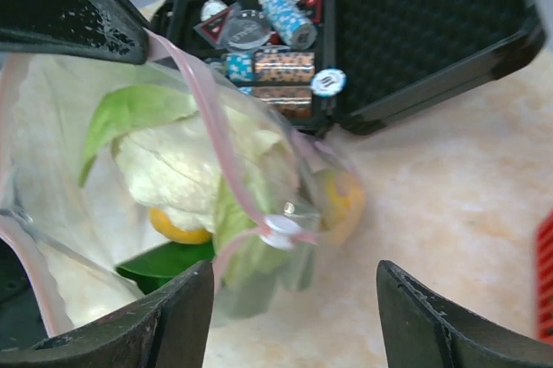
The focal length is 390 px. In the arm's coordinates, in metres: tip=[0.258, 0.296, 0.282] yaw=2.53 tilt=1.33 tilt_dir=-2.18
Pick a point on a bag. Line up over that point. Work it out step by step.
Bag: pixel (157, 125)
Where the gripper would land: (303, 353)
Offset right in the image ≈ -0.069 m
Offset up in the image ≈ 0.076 m
Image right, in the arm's axes = (cos(yaw), sin(yaw)) = (cos(2.53), sin(2.53)) = (-0.819, 0.574)
Image up, in the arm's axes = (-sin(yaw), cos(yaw)) = (-0.574, -0.819)
Move = offset right × image right + offset up × image up = -0.069 × (-0.819, 0.574) + 0.076 × (-0.574, -0.819) = (0.013, -0.102) m
New position = tip + move = (0.258, 0.296) + (0.013, -0.102) = (0.271, 0.194) m
Length of the move = √(0.013² + (-0.102)²) = 0.103 m
Lined up before moving (within 0.02 m)? 0.103 ≥ 0.02, so no
